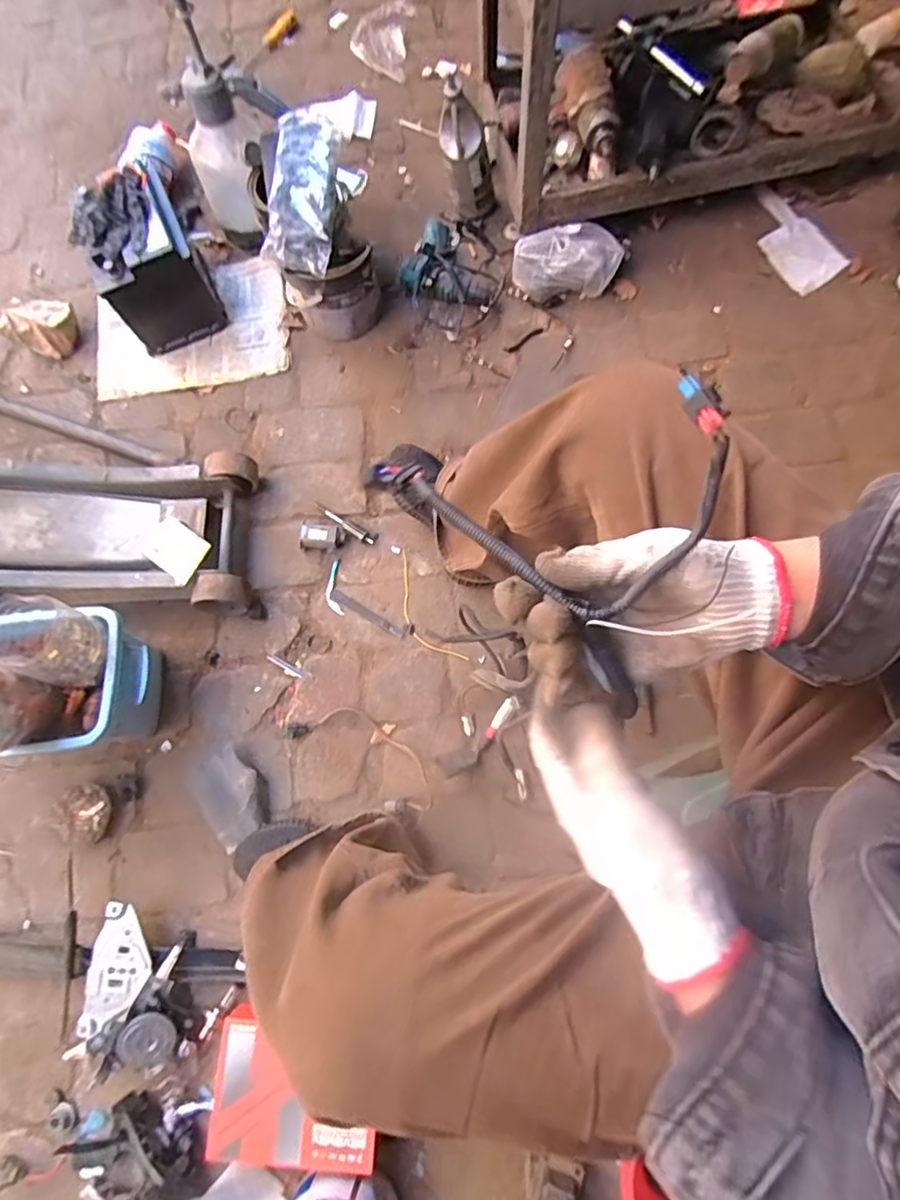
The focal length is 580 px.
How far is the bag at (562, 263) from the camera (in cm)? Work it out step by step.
Edge pixels: (512, 257), (625, 257)
Real size ~ 20.5 cm
Apparent size = 625 - 512 = 113 px
Distance from the camera = focal length * real size / apparent size = 580 * 20.5 / 113 = 105.2 cm
